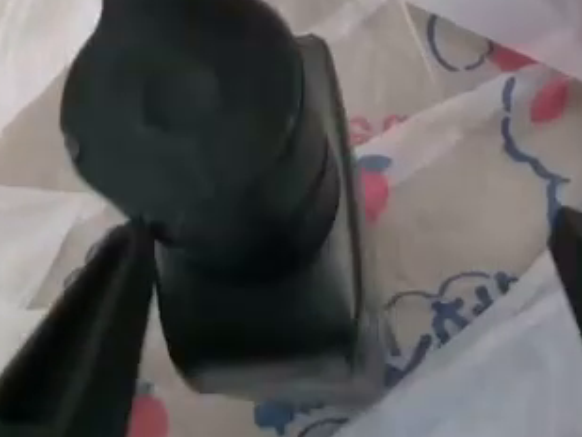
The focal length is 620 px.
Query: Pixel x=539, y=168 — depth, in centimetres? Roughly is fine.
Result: It's 19 centimetres away.
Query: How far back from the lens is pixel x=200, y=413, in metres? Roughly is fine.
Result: Roughly 0.19 metres from the viewpoint.
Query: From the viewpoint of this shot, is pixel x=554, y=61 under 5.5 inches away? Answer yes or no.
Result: No.
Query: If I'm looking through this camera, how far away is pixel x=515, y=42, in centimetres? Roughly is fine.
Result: 19 centimetres or so.
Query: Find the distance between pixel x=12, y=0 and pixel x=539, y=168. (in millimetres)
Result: I get 172 millimetres.
